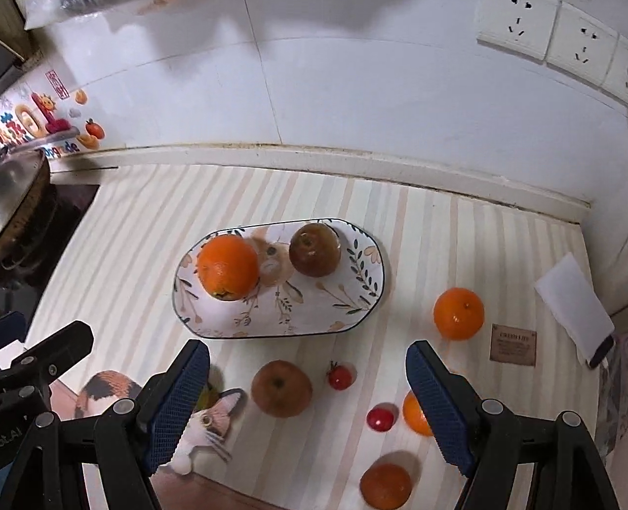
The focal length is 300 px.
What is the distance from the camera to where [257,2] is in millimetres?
266

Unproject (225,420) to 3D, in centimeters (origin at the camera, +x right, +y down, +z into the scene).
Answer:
(-10.6, 19.9, 32.0)

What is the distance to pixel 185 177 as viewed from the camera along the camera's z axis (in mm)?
538

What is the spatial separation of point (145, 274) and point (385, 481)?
1.445 ft

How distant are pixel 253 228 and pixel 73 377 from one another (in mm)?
395

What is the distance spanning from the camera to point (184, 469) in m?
0.29

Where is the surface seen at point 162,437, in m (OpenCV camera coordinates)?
(-0.043, 0.052, 0.067)

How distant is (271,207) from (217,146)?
16.5cm

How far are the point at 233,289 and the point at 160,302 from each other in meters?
0.15

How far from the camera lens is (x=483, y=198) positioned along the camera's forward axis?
1.442ft

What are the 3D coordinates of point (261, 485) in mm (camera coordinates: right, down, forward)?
(-58, 264, 276)

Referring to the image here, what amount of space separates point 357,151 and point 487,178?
0.685 feet

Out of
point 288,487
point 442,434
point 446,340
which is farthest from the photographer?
point 446,340

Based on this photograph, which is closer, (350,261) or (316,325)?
(316,325)

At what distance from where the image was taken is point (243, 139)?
0.49 m

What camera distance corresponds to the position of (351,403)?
0.32 meters

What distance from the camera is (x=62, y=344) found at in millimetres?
105

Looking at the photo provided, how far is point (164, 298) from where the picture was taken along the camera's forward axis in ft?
1.35

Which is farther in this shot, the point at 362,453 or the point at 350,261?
the point at 350,261

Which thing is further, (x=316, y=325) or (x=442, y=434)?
(x=316, y=325)

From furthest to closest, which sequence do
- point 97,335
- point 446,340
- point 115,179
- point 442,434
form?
point 115,179 > point 97,335 > point 446,340 > point 442,434

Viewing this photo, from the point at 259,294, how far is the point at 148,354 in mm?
186

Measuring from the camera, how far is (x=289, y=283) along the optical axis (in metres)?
0.40
